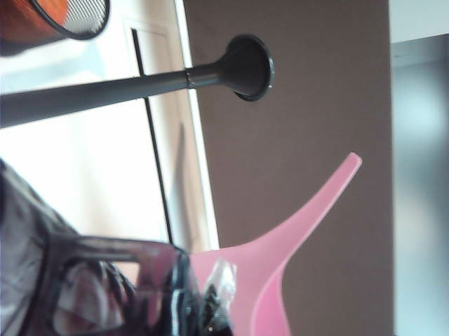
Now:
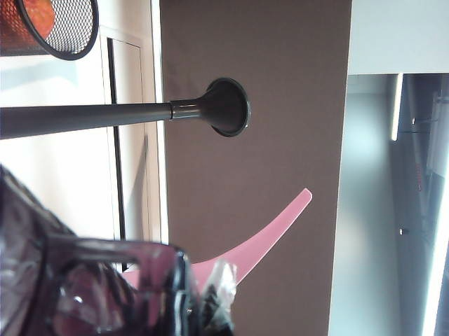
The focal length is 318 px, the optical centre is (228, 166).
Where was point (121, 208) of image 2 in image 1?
[164, 199]
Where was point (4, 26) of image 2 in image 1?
[17, 14]
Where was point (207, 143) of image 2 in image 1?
[243, 125]
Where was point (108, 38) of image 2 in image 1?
[132, 29]
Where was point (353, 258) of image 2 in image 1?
[422, 242]
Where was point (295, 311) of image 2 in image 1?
[355, 294]
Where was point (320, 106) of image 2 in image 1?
[362, 67]
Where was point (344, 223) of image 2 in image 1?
[407, 206]
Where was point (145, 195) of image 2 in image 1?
[187, 184]
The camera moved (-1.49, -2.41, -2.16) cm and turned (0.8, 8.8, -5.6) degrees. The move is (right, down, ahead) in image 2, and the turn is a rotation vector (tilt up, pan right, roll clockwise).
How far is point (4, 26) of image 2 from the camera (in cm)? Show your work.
In image 1: (17, 14)
Lens distortion: small
Corrected for the turn = (17, 14) rotated by (-0.8, -8.8, 5.6) degrees = (-41, -23)
Shift in y = -23 − 26 = -49 px
Pixels from centre = -23 − 166 = -189 px
Depth = (focal length × move down − pixels from centre × move ahead) ÷ shift = (318 × (-2.41) − (-189) × (-2.16)) ÷ (-49) = (-766.38 − 408.24) ÷ (-49) = -1174.62 ÷ (-49) = 24.0 cm
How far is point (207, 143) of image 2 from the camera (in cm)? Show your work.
In image 1: (243, 125)
Lens distortion: small
Corrected for the turn = (243, 125) rotated by (-0.8, -8.8, 5.6) degrees = (198, 129)
Shift in y = 129 − 143 = -14 px
Pixels from centre = 129 − 166 = -37 px
Depth = (focal length × move down − pixels from centre × move ahead) ÷ shift = (318 × (-2.41) − (-37) × (-2.16)) ÷ (-14) = (-766.38 − 79.92) ÷ (-14) = -846.3 ÷ (-14) = 60.4 cm
